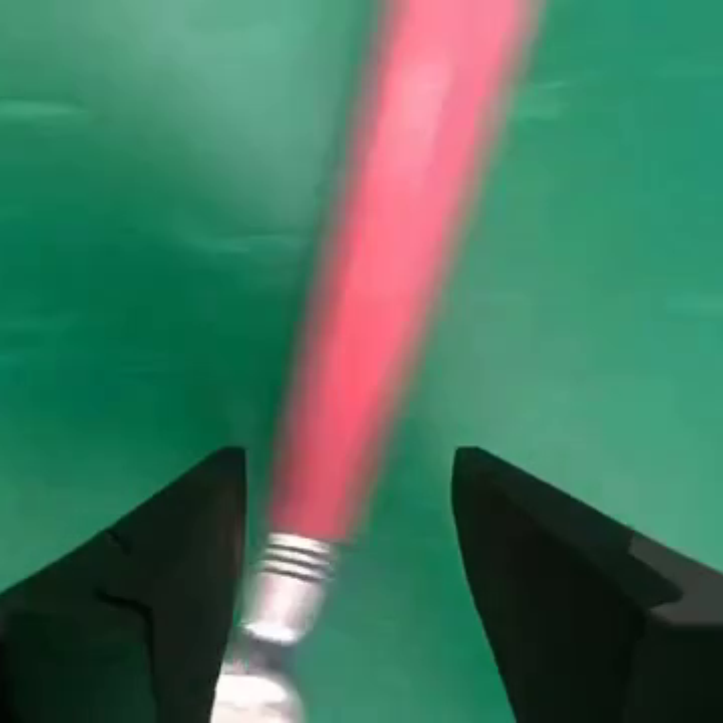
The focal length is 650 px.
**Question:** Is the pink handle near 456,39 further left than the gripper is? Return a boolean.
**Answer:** false

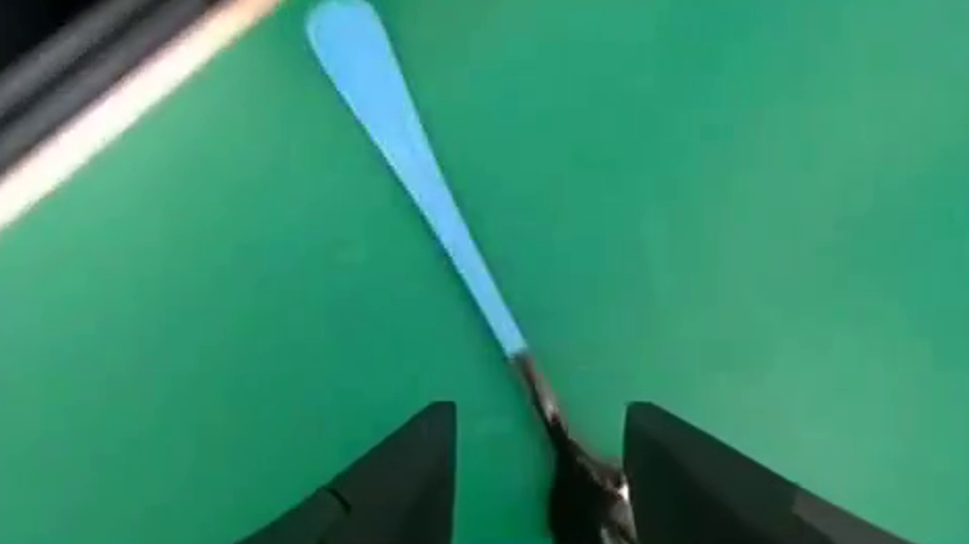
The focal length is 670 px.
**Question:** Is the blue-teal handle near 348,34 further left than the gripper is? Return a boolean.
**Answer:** true

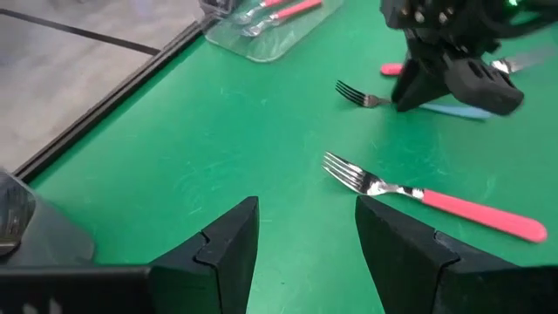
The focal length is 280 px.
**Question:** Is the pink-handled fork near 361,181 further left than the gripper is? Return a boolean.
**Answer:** false

